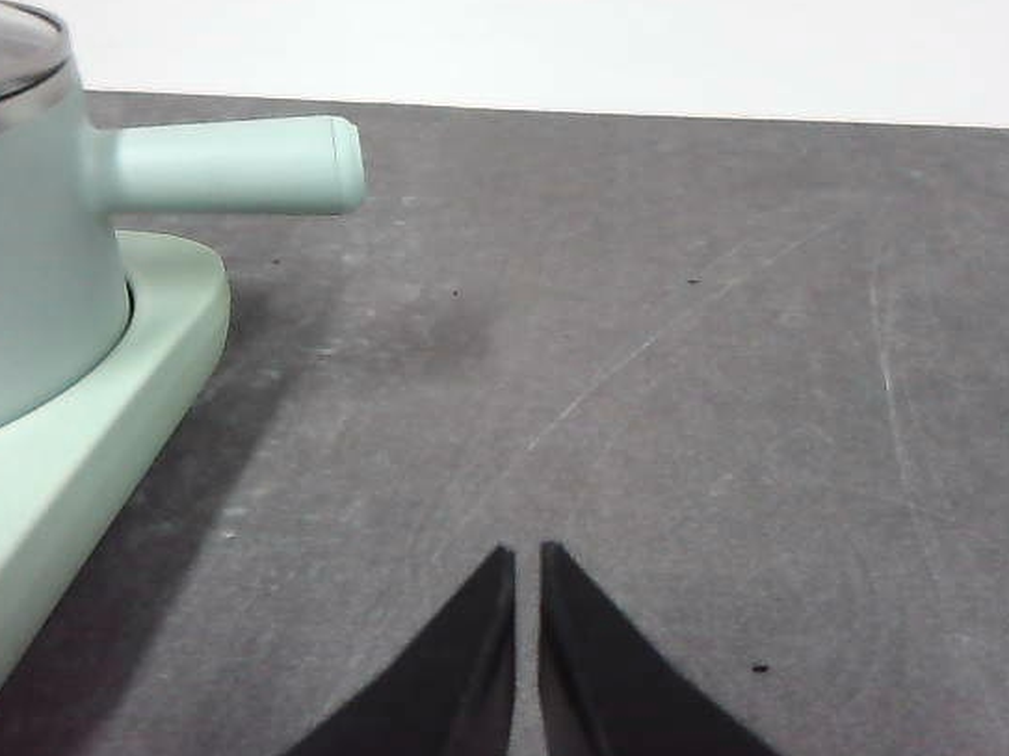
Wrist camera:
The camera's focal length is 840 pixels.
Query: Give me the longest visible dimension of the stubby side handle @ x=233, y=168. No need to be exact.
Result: 0.08 m
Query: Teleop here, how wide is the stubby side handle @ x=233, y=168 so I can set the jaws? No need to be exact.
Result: 0.03 m
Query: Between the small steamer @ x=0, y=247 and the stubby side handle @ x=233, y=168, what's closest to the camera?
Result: The small steamer
